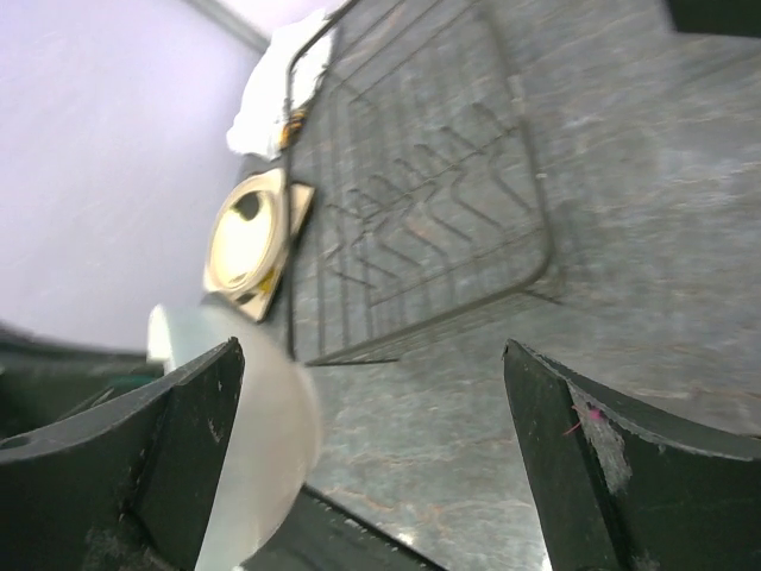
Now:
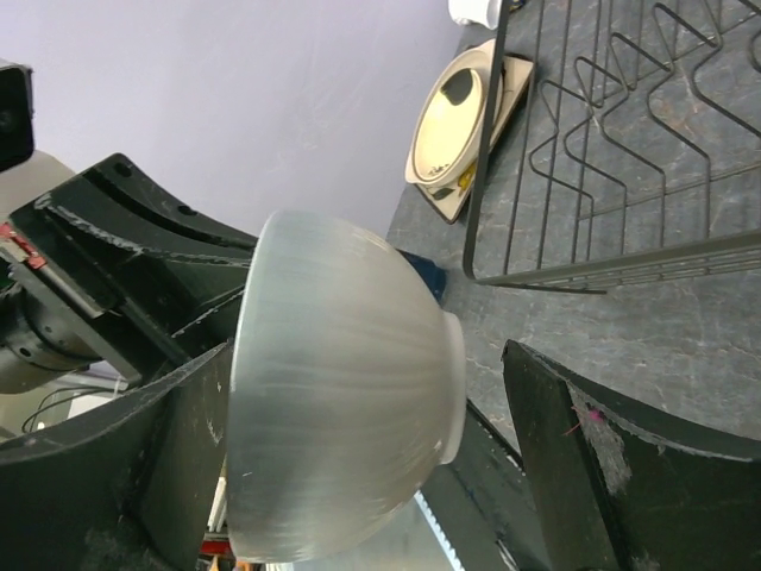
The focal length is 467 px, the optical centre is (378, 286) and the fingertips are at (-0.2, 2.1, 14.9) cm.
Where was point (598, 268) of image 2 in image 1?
[393, 338]
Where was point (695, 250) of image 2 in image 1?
[452, 314]
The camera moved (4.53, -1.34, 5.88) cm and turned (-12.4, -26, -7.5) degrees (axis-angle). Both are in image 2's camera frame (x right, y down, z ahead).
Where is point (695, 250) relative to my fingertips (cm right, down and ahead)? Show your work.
Match in image 1: (452, 314)
Lens distortion: small
Corrected for the turn = (452, 314) rotated by (12.4, 26, 7.5) degrees = (709, 234)
Shift in y = 234 - 250 = -16 px
Pixels from centre = 234 - 286 = -52 px
Depth = (focal length * move down - pixels from centre * move ahead) / shift = (467 * (-1.34) - (-52) * 5.88) / (-16) = (-625.78 - (-305.76)) / (-16) = -320.02 / (-16) = 20.0 cm
Right of the camera: about 13.8 cm
Down from the camera: about -1.6 cm
From the fingertips = (right, down, depth) - fingertips = (13.8, -1.6, 20.0) - (-0.2, 2.1, 14.9) = (14.0, -3.7, 5.1) cm
Would closing now pinch that exact spot? no
